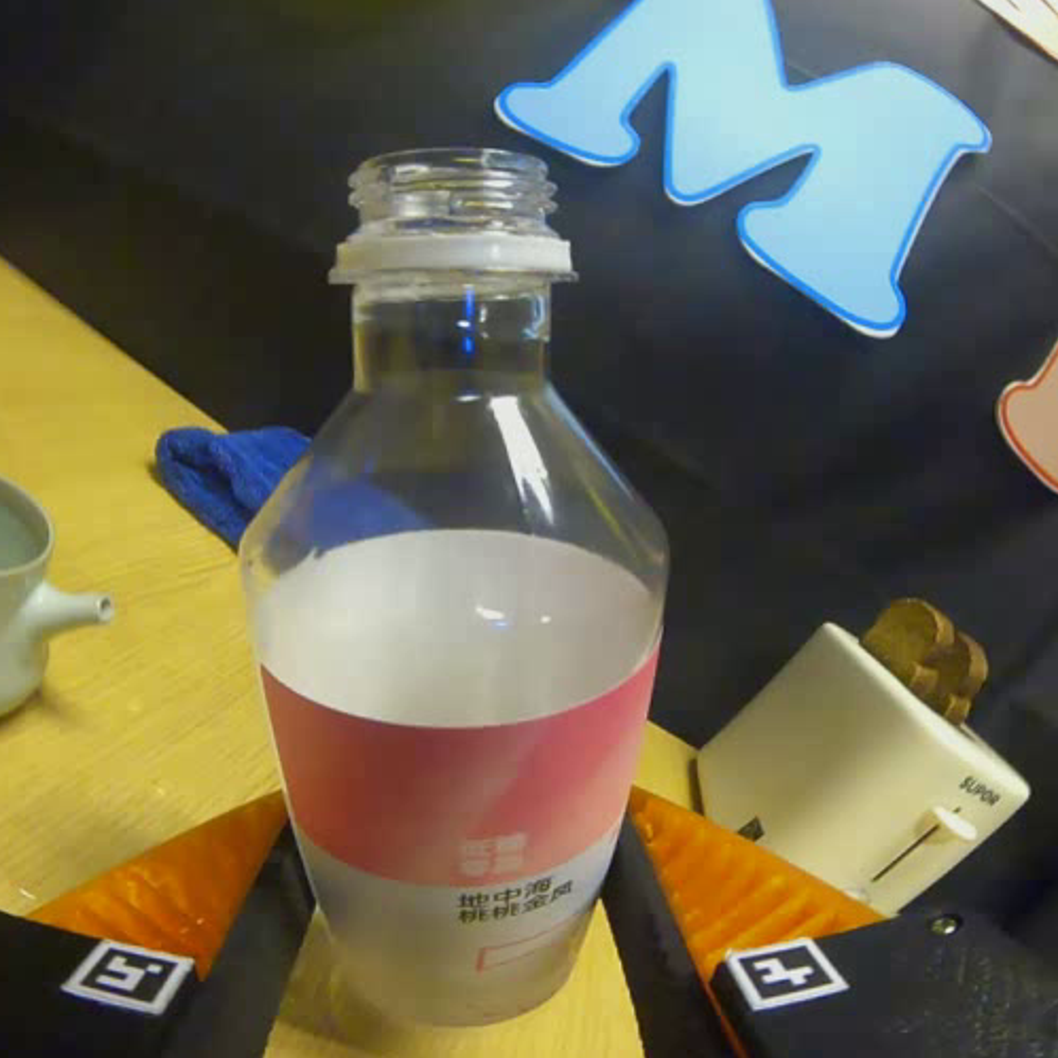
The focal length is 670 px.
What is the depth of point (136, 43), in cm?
47.1
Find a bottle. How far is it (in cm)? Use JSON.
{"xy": [454, 545], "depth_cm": 7.3}
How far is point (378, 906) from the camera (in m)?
0.09
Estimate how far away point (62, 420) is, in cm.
37.8
